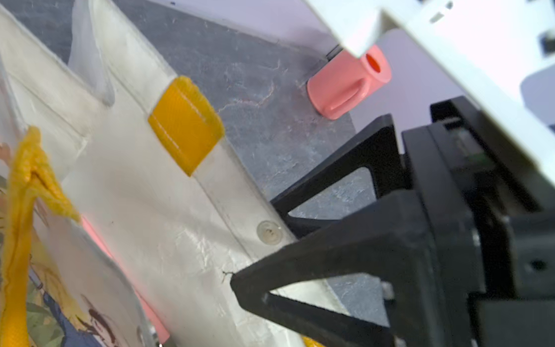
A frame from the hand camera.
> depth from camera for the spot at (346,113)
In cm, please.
78.7cm
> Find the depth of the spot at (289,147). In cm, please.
59.8cm
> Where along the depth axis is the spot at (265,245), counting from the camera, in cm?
17.9cm
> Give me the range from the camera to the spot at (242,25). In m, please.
0.656m
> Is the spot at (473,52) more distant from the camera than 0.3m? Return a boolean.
False
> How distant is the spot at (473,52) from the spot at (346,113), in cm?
68.5cm
